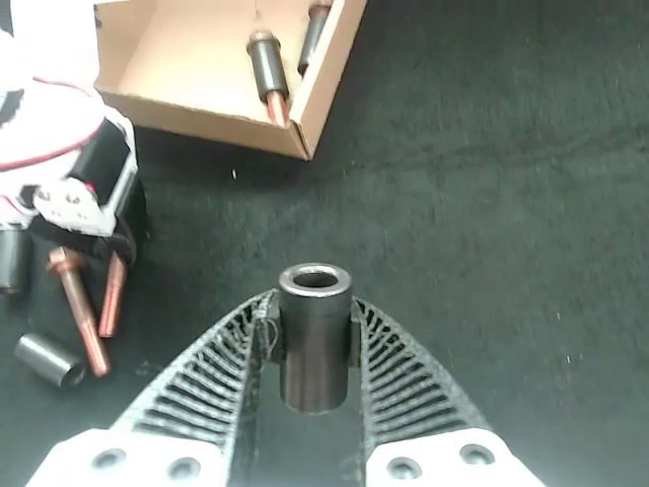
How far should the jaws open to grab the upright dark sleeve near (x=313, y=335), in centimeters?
1.9 centimeters
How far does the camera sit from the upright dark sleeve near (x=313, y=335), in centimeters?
12.1 centimeters
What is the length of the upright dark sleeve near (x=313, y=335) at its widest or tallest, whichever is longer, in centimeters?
4.2 centimeters
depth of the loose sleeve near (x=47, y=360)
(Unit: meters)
0.243 meters
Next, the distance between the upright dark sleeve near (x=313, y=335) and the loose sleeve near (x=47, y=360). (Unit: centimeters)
19.2 centimeters
